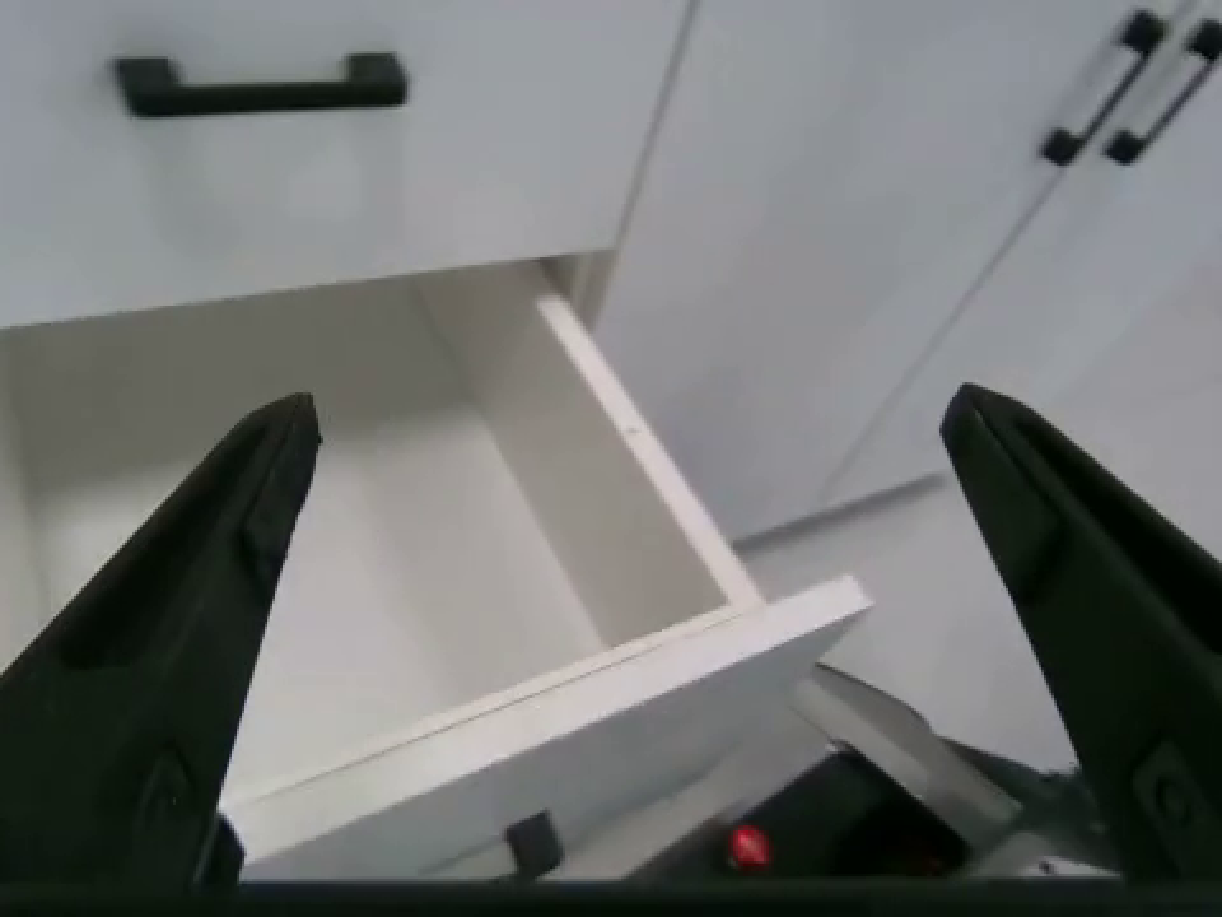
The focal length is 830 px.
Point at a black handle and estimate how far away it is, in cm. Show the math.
Position in the image: (159, 98)
Opposite edges: (121, 88), (406, 82)
Size in the image = √((406 - 121)² + (88 - 82)²) = 285 px
Actual size ≈ 10.1 cm
Depth = focal length · actual size / size in the image = 830 · 10.1 / 285 = 29.4 cm
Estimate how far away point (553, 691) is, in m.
0.289
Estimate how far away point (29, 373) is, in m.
0.526
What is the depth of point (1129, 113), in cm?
62.1
